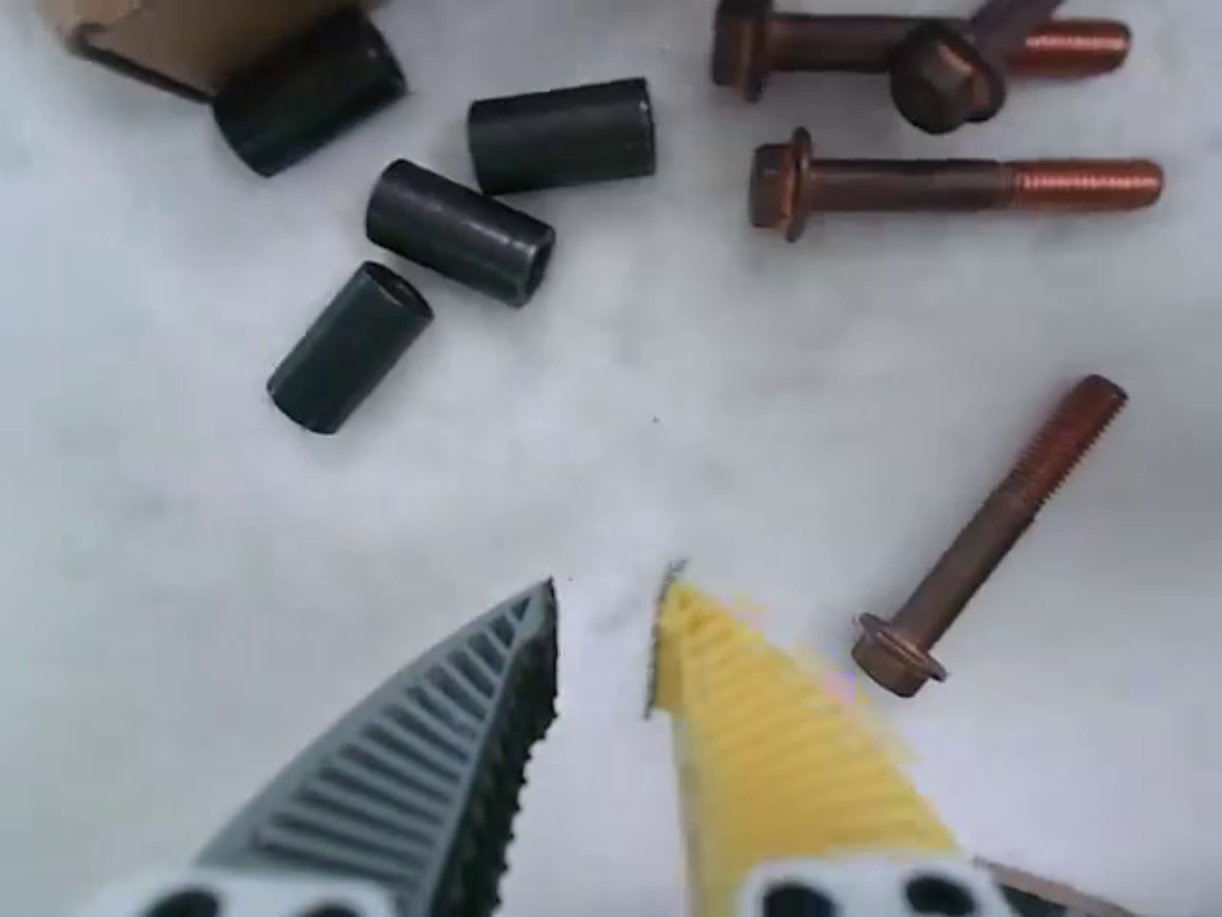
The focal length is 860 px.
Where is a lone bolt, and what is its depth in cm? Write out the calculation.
Location: (984, 533)
Edges: (874, 679), (1110, 423)
Span in the image = √((1110 − 874)² + (679 − 423)²) = 348 px
True span ≈ 6.8 cm
Distance = focal length × true span ÷ span in the image = 860 × 6.8 ÷ 348 = 16.8 cm
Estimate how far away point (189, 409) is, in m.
0.197
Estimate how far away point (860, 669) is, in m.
0.186
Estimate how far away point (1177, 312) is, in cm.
16.6
